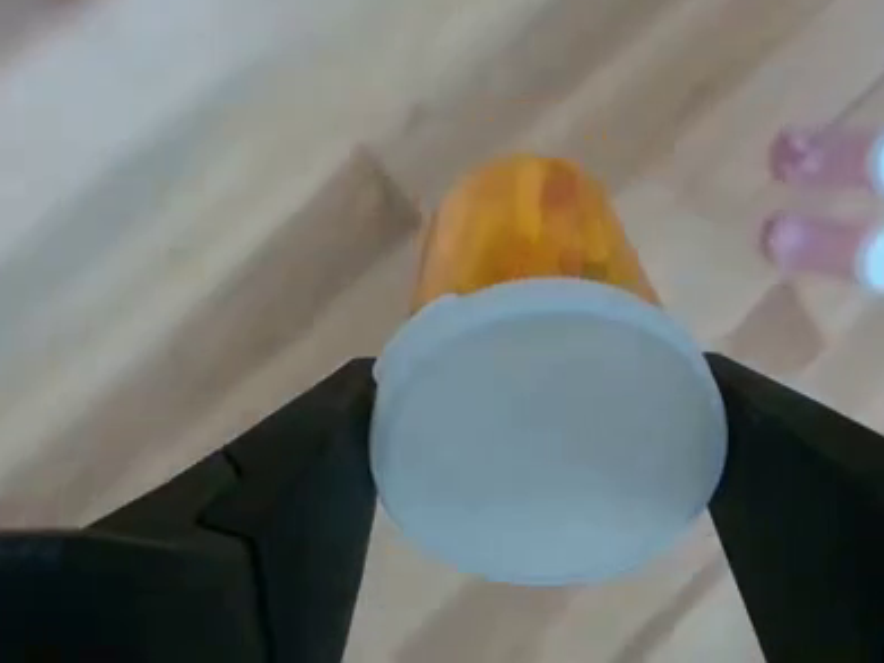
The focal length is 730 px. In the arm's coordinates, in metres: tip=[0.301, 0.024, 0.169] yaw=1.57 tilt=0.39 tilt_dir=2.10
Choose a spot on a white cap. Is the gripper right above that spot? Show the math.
White cap: pixel (549, 425)
Where the gripper would land: (532, 391)
Error right in the picture: about -0.007 m, after correcting for the viewing angle (in raw pixels, the point is right of the landing spot)
Error up in the picture: about 0.002 m
Picture right, in the arm's axes = (cos(yaw), sin(yaw)) = (cos(1.57), sin(1.57)) = (0.001, 1.000)
Picture up, in the arm's axes = (-sin(yaw), cos(yaw)) = (-1.000, 0.001)
Move = error right * picture right + error up * picture up = -0.007 * (0.001, 1.000) + 0.002 * (-1.000, 0.001) = (-0.002, -0.007) m
New position = tip + move = (0.301, 0.024) + (-0.002, -0.007) = (0.299, 0.017) m
Distance to move = sqrt((-0.002)^2 + (-0.007)^2) = 0.007 m
Lined up (within 0.02 m)? 0.007 < 0.02, so yes
